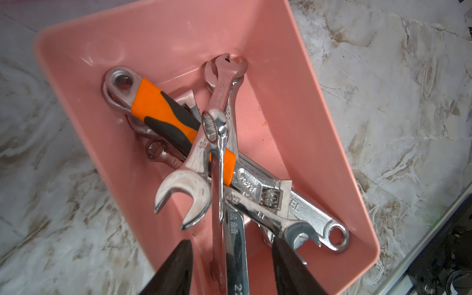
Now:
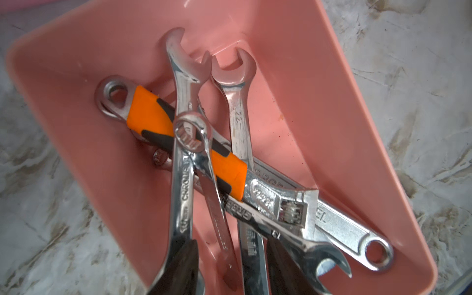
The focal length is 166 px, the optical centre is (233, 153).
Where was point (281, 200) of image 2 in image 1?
[262, 187]
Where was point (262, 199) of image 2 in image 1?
[247, 185]
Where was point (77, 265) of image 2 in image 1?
[57, 261]
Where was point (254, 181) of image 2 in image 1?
[241, 170]
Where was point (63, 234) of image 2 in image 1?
[42, 228]
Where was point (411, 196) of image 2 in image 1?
[366, 191]
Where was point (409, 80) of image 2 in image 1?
[361, 96]
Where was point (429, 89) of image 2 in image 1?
[375, 105]
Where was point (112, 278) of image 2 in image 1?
[96, 274]
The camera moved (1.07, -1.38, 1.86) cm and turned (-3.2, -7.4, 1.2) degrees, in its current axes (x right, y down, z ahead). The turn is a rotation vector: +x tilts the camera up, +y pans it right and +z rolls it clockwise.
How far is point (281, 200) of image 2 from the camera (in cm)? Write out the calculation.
Same point in image 1: (262, 187)
Lens distortion: small
Corrected for the turn = (262, 187) rotated by (3.2, 7.4, -1.2) degrees = (285, 177)
Parallax in y = 177 - 200 = -23 px
Pixels from centre = 177 - 153 = 24 px
Depth = (focal length * move down - pixels from centre * move ahead) / parallax = (166 * (-1.38) - 24 * 1.86) / (-23) = (-229.08 - 44.64) / (-23) = -273.72 / (-23) = 11.9 cm
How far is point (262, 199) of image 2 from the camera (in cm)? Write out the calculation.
Same point in image 1: (247, 185)
Lens distortion: small
Corrected for the turn = (247, 185) rotated by (3.2, 7.4, -1.2) degrees = (269, 175)
Parallax in y = 175 - 199 = -24 px
Pixels from centre = 175 - 153 = 22 px
Depth = (focal length * move down - pixels from centre * move ahead) / parallax = (166 * (-1.38) - 22 * 1.86) / (-24) = (-229.08 - 40.92) / (-24) = -270 / (-24) = 11.2 cm
